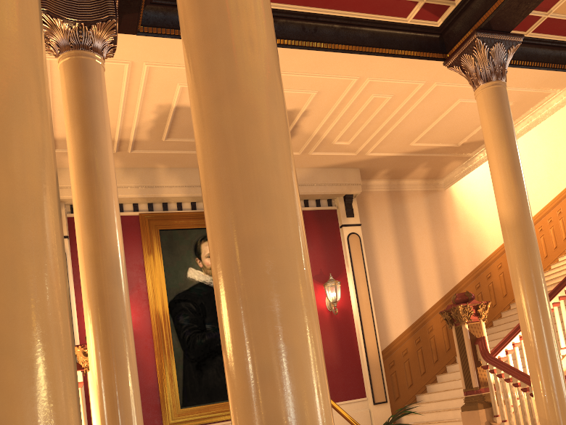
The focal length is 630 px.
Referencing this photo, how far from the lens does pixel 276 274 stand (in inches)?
83.7

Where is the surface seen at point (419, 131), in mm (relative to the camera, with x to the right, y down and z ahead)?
(2212, -1302, 10447)

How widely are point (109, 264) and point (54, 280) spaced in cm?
410

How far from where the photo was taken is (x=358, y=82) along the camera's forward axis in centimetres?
870

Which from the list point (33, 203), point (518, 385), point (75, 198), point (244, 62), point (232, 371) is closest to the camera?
point (33, 203)

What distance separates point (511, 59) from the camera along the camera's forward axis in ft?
25.9

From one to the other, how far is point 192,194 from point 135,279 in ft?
5.30

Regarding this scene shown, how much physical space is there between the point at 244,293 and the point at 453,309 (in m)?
5.89

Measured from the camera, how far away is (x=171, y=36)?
21.6 feet

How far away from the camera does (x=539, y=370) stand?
20.2ft

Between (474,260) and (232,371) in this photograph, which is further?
(474,260)

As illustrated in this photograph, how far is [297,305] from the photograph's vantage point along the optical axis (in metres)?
2.12

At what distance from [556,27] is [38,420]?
8092mm

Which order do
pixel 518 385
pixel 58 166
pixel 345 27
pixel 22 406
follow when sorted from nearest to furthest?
pixel 22 406 → pixel 518 385 → pixel 345 27 → pixel 58 166

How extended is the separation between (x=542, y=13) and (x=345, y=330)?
5.83m

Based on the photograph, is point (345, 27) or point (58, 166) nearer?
point (345, 27)

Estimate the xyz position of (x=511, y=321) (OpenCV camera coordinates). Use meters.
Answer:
(4.26, 1.97, 11.18)

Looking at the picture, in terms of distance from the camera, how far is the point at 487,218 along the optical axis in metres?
12.9

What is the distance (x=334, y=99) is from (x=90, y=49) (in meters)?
4.01

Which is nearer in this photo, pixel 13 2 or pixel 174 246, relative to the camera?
pixel 13 2

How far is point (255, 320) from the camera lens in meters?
2.08

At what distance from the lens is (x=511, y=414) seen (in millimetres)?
6787

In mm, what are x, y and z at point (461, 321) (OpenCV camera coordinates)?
(2191, 1305, 7429)
